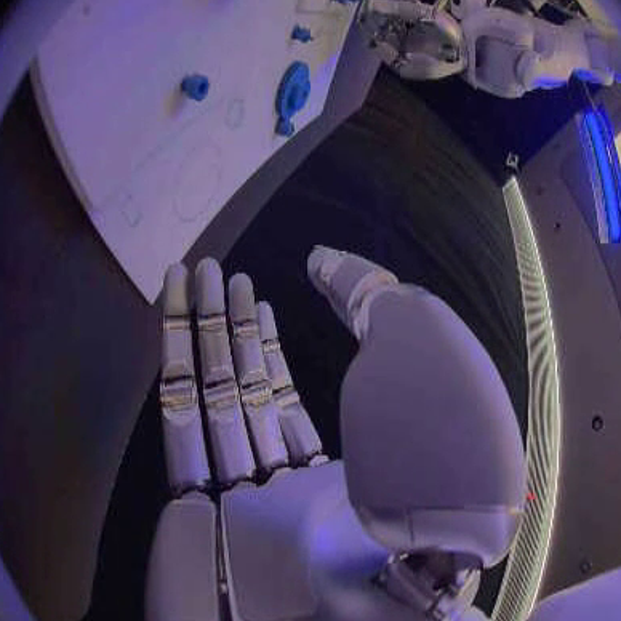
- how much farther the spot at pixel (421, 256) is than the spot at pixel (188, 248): 743 mm
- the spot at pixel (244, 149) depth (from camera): 222 mm
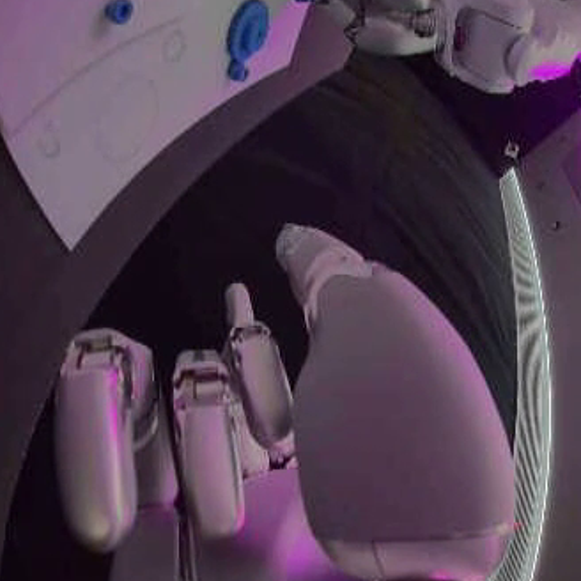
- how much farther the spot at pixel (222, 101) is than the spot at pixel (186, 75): 79 mm
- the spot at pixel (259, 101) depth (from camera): 383 mm
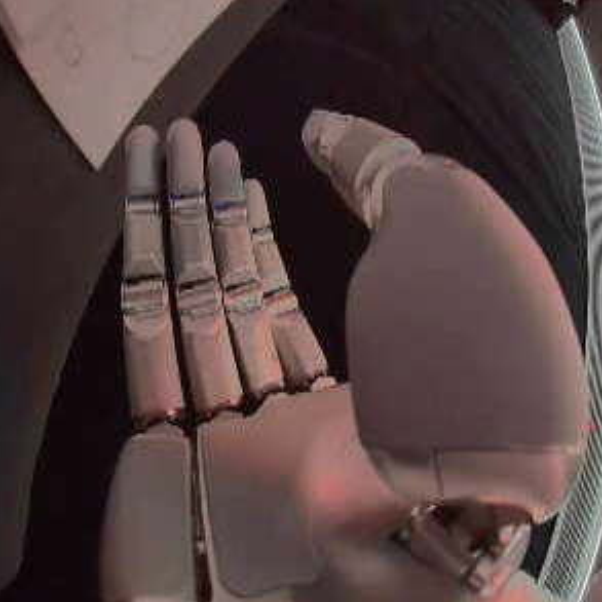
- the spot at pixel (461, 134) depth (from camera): 817 mm
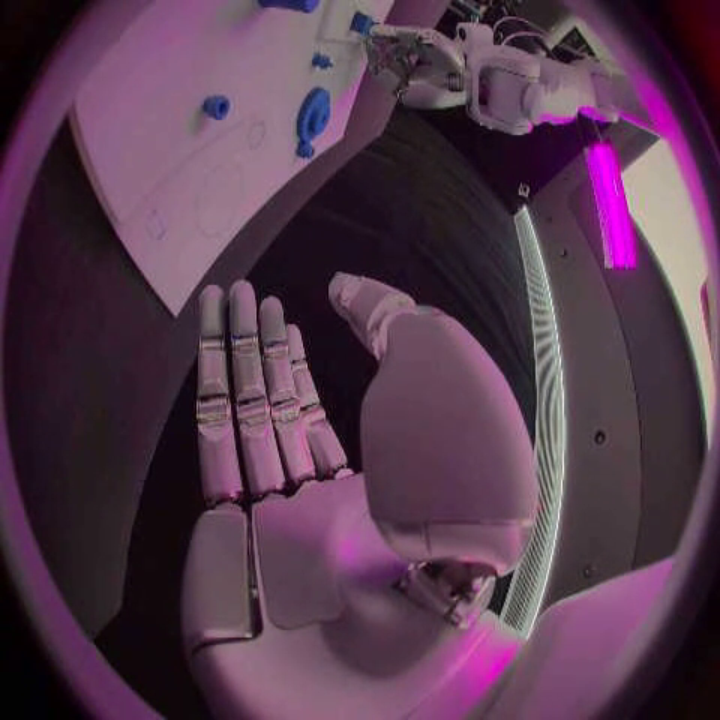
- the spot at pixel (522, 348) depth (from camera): 1267 mm
